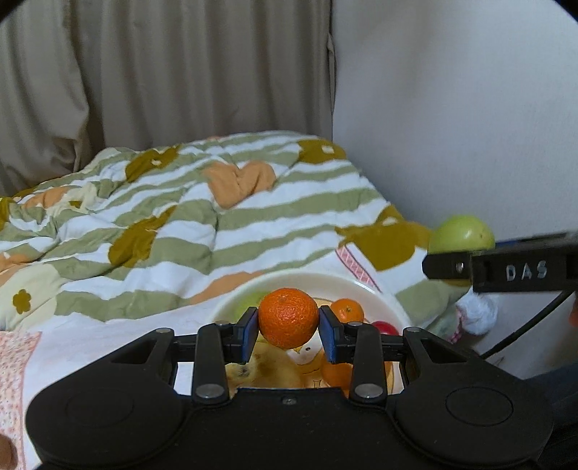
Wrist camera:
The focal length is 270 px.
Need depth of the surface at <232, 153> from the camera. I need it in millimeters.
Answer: 959 millimeters
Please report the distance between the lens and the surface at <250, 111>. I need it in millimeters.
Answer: 1183 millimeters
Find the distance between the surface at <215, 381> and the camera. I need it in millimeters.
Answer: 67 millimeters
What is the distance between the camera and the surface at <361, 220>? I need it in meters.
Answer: 0.673 meters
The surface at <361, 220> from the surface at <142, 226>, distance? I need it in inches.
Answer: 22.5 inches
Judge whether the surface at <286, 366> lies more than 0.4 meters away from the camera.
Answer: No
